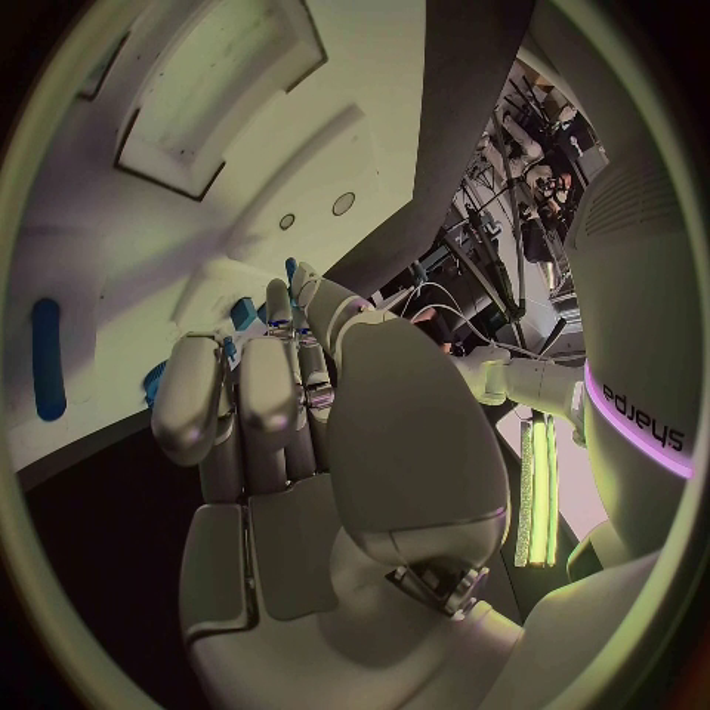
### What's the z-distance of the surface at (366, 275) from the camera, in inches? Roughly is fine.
16

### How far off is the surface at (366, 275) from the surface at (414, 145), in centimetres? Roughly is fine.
28

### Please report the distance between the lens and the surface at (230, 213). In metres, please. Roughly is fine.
0.09

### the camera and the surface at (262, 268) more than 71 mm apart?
Yes

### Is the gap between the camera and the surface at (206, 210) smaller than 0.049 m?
No

